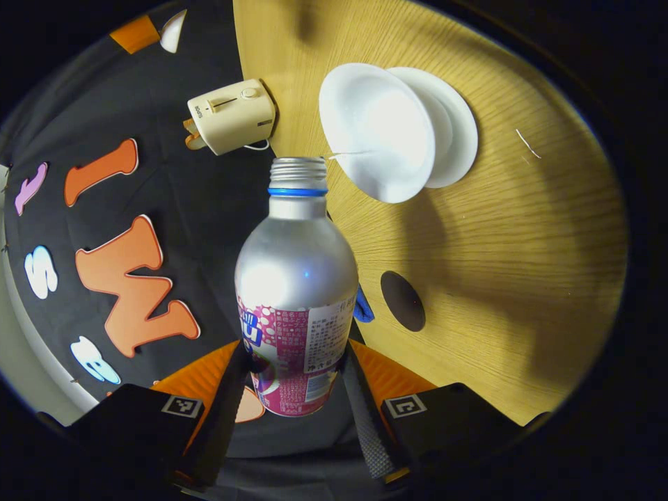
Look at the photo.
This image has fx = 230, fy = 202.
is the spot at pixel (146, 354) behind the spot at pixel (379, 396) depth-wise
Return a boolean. true
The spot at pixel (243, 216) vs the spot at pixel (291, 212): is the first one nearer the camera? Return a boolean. false
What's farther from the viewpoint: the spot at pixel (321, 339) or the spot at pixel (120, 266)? the spot at pixel (120, 266)
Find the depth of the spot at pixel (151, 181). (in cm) about 43.6 centimeters
